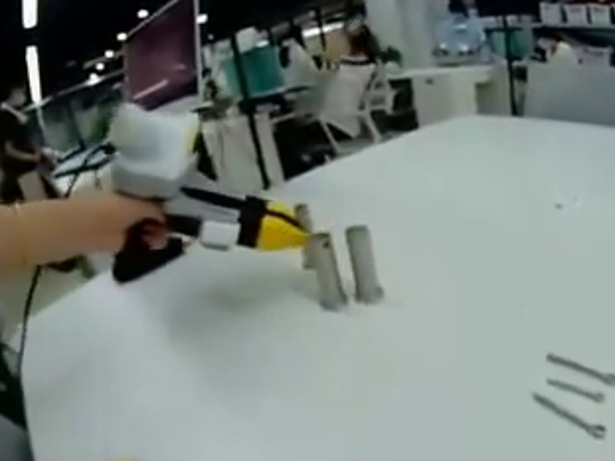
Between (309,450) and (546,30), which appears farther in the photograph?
(546,30)

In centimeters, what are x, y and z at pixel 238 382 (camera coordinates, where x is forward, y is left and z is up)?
(29.2, 5.3, -11.1)

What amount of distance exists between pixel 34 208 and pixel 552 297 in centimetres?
44.5

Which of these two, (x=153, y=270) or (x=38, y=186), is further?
(x=38, y=186)

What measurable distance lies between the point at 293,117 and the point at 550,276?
2.323m

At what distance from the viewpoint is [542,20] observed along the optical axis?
4200 mm

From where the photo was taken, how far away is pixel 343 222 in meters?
0.534

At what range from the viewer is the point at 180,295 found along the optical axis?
1.478 feet

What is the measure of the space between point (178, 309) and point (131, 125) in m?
0.199

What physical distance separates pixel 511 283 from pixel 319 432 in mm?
209

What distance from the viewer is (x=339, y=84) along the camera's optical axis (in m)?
2.339

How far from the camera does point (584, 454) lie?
0.163 meters

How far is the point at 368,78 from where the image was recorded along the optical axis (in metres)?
2.337

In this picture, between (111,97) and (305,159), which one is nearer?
(305,159)

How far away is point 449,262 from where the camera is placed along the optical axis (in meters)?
0.384

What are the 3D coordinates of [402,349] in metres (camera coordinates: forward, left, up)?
(0.286, -0.068, -0.085)

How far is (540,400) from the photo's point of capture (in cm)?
20.7

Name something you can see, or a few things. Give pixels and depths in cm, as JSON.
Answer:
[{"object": "cotter pins", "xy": [572, 388], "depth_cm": 20.7}]
